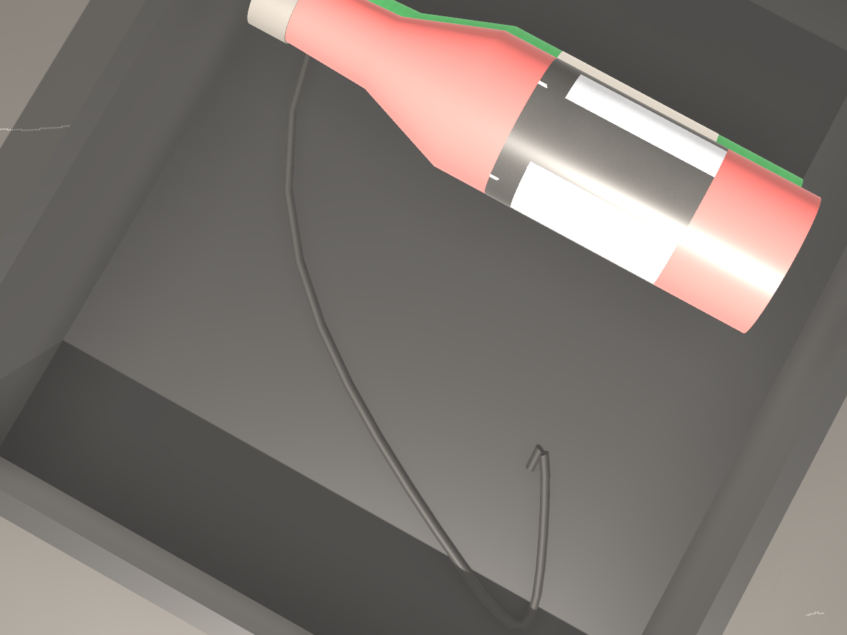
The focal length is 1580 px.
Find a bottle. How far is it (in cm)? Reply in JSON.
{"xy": [567, 151], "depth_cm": 59.0}
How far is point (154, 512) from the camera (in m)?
0.687
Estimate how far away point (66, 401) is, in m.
0.693
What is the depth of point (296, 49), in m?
0.715
